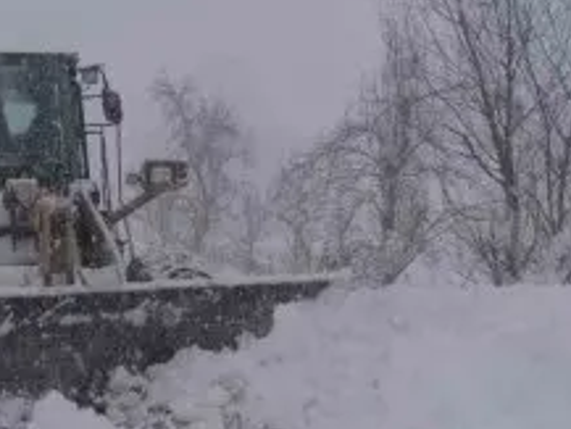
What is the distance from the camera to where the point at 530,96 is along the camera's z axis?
12287 millimetres

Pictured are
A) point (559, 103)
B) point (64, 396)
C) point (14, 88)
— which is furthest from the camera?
point (559, 103)

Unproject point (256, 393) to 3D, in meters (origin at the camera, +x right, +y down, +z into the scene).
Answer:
(-0.17, 1.03, 7.17)

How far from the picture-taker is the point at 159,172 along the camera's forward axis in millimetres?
9516

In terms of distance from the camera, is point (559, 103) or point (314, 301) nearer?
point (314, 301)

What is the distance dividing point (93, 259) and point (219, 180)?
20.1 metres

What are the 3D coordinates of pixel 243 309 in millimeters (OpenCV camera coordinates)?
(-259, 579, 7612)

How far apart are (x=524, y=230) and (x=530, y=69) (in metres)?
1.55

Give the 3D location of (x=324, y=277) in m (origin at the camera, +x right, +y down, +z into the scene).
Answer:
(0.25, 0.40, 7.94)

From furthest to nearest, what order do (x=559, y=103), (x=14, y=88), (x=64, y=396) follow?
(x=559, y=103) > (x=14, y=88) > (x=64, y=396)

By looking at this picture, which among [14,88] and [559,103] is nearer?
[14,88]

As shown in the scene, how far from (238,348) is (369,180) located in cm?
601

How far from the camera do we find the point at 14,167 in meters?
9.54

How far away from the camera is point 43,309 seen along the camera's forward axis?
23.0ft

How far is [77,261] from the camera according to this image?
309 inches

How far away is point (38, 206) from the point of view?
7938mm

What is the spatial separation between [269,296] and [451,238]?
523 centimetres

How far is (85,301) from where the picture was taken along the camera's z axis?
7141 millimetres

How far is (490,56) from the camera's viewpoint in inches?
482

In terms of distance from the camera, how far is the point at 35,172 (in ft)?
31.3

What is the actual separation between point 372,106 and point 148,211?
10.9 meters

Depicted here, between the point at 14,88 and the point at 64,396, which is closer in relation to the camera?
the point at 64,396

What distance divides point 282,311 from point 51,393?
5.64 feet
